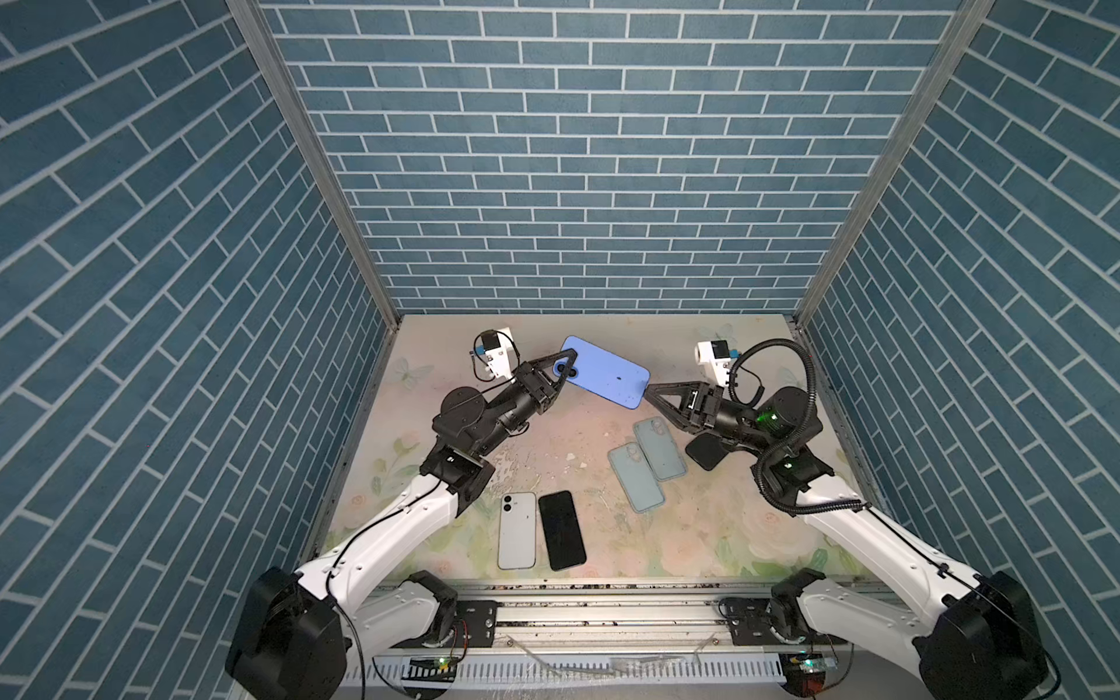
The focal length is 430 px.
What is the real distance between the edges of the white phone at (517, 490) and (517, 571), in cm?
15.3
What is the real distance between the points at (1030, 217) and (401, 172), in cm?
112.1
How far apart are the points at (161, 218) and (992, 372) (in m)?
1.250
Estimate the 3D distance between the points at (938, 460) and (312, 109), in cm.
136.9
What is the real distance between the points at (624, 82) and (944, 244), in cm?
66.3
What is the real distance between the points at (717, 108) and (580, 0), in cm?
31.4
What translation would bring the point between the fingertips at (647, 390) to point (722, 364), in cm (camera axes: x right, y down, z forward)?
11.9, -3.9, 1.2
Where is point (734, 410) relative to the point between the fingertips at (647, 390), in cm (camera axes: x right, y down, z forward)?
12.0, 2.7, -3.4
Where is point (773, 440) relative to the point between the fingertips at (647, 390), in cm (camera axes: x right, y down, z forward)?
15.6, 6.0, -8.2
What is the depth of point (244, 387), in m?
0.717
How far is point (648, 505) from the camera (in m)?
0.892
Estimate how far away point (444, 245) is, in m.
1.087
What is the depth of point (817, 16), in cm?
73.1
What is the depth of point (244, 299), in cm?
71.8
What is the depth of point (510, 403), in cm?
61.9
